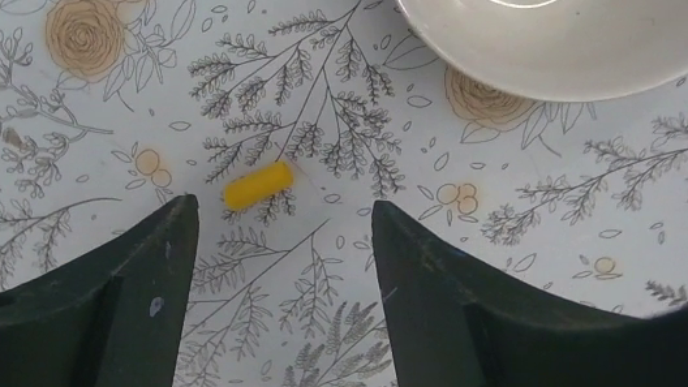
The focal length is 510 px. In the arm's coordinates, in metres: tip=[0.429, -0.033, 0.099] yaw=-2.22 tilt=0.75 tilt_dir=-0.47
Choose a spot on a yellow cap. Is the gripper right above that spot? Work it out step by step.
Yellow cap: pixel (274, 179)
Spot straight below the gripper: (314, 163)
Gap right in the image ≈ -0.017 m
Gap up in the image ≈ -0.006 m
Image right, in the arm's axes = (cos(yaw), sin(yaw)) = (cos(-2.22), sin(-2.22)) = (-0.605, -0.797)
Image up, in the arm's axes = (-sin(yaw), cos(yaw)) = (0.797, -0.605)
Move = gap right · image right + gap up · image up = -0.017 · (-0.605, -0.797) + (-0.006) · (0.797, -0.605) = (0.006, 0.017) m
New position = tip + move = (0.429, -0.033) + (0.006, 0.017) = (0.435, -0.016) m
Length of the move = √(0.006² + 0.017²) = 0.018 m
Lined up (within 0.02 m)? 0.018 < 0.02, so yes
